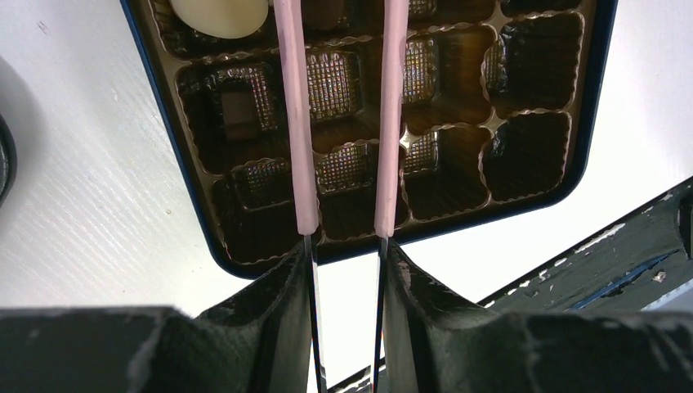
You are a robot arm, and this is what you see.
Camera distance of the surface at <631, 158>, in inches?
The depth is 10.2in.
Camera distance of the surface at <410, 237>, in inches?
The depth is 6.7in.
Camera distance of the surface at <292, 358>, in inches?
The depth is 3.1in.
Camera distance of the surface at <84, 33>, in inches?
The depth is 6.0in.
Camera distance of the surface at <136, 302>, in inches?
The depth is 8.2in.
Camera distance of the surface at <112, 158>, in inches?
The depth is 6.8in.
